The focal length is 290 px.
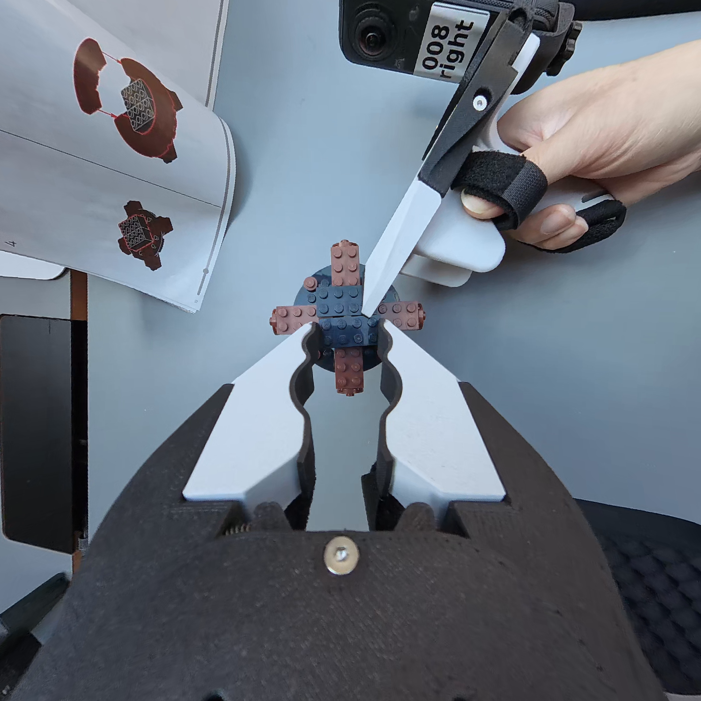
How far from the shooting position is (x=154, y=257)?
0.261m

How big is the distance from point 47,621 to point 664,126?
0.659 meters

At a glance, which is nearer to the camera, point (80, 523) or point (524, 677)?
point (524, 677)

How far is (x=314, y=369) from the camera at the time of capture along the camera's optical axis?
260mm

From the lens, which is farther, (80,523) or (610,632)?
(80,523)

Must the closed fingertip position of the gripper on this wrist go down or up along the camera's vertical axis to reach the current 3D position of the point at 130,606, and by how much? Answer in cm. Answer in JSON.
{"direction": "down", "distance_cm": 5.3}

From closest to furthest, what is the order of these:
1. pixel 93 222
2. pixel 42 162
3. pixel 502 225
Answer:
pixel 502 225
pixel 42 162
pixel 93 222

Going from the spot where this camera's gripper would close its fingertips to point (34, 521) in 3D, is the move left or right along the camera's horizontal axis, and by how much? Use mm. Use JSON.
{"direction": "left", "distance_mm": 349}

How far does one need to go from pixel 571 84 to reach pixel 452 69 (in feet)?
0.242

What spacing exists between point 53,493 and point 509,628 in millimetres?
455

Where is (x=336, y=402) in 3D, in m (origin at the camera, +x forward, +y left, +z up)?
(0.259, 0.012, -0.046)

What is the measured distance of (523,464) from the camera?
2.72 inches

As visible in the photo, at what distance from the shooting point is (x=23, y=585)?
13.25 inches

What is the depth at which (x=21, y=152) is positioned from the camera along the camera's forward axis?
19.1 centimetres

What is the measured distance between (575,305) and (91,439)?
464 millimetres

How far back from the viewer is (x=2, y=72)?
0.533 ft

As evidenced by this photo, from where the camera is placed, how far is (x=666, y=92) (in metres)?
0.121

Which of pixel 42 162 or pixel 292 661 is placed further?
pixel 42 162

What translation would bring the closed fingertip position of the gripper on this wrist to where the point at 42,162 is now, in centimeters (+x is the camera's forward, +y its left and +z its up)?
(4.4, 20.6, 11.2)

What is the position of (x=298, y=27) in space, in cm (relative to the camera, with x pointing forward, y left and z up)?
(24.1, 4.3, 26.5)

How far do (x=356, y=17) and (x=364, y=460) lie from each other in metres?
0.294

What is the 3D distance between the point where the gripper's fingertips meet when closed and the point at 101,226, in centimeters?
23.3

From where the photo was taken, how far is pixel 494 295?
0.760 feet

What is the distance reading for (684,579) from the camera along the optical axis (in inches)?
8.09

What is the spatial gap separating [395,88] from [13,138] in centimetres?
26.2

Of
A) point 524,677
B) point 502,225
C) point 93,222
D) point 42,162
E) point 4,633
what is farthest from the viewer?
point 4,633

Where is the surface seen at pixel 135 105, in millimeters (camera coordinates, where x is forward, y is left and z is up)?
(193, 141, 161)
